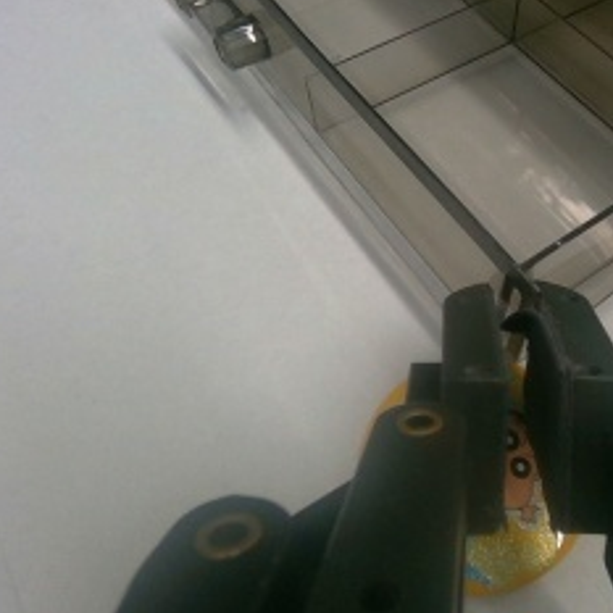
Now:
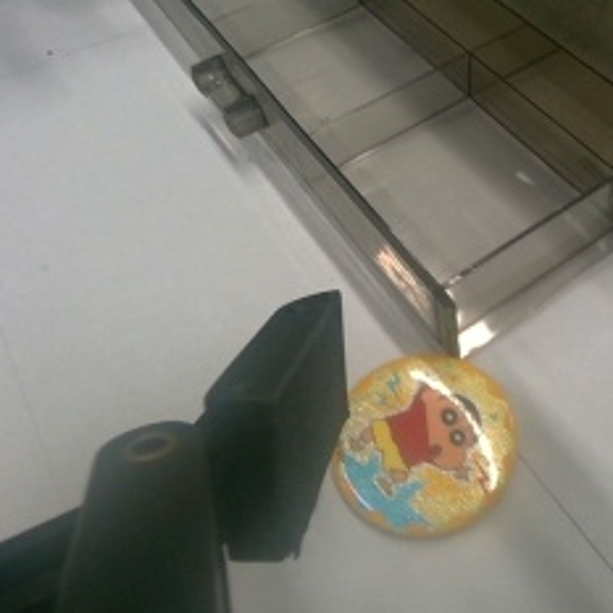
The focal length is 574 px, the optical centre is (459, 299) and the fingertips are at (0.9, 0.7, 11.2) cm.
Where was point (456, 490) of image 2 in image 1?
[520, 537]
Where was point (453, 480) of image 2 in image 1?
[518, 523]
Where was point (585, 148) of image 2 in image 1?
out of view
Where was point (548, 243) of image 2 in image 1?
out of view
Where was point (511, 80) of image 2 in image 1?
[574, 19]
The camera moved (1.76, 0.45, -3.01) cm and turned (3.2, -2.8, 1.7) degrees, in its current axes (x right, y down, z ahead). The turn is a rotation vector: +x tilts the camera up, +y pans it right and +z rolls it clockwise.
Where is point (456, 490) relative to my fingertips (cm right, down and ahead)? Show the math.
In image 1: (520, 537)
Lens distortion: small
Corrected for the turn = (520, 537) rotated by (-3.2, 2.8, -1.7) degrees = (558, 575)
Disparity in x = 558 − 456 = 102 px
Pixels from centre = 558 − 459 = 99 px
Depth = (focal length × move right − pixels from centre × move ahead) ÷ disparity = (574 × 1.76 − 99 × (-3.01)) ÷ 102 = (1010.24 − (-297.99)) ÷ 102 = 1308.23 ÷ 102 = 12.8 cm
Right of the camera = (x − centre x) × depth ÷ focal length = (456 − 459) × 12.8 ÷ 574 = -0.1 cm
Down from the camera = (y − centre y) × depth ÷ focal length = (490 − 299) × 12.8 ÷ 574 = 4.3 cm
From the fingertips = (right, down, depth) − fingertips = (-0.1, 4.3, 12.8) − (0.9, 0.7, 11.2) = (-1.0, 3.6, 1.6) cm
Between the fingers? no
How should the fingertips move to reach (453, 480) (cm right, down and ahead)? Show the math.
In image 1: (518, 523)
Lens distortion: small
Corrected for the turn = (518, 523) rotated by (-3.2, 2.8, -1.7) degrees = (556, 560)
Disparity in x = 556 − 453 = 103 px
Pixels from centre = 556 − 459 = 97 px
Depth = (focal length × move right − pixels from centre × move ahead) ÷ disparity = (574 × 1.76 − 97 × (-3.01)) ÷ 103 = (1010.24 − (-291.97)) ÷ 103 = 1302.21 ÷ 103 = 12.6 cm
Right of the camera = (x − centre x) × depth ÷ focal length = (453 − 459) × 12.6 ÷ 574 = -0.1 cm
Down from the camera = (y − centre y) × depth ÷ focal length = (480 − 299) × 12.6 ÷ 574 = 4.0 cm
From the fingertips = (right, down, depth) − fingertips = (-0.1, 4.0, 12.6) − (0.9, 0.7, 11.2) = (-1.0, 3.3, 1.4) cm
Between the fingers? no
